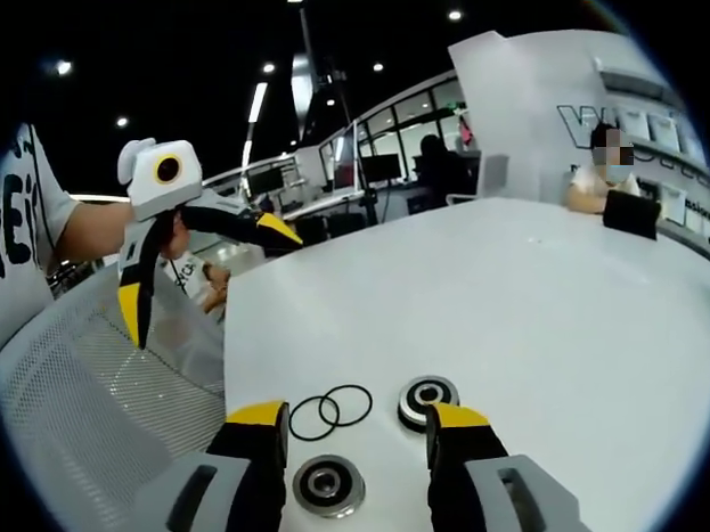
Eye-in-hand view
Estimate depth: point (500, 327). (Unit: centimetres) approximately 21.2 cm
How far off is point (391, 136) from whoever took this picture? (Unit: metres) approximately 3.895 m
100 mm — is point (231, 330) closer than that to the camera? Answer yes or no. no
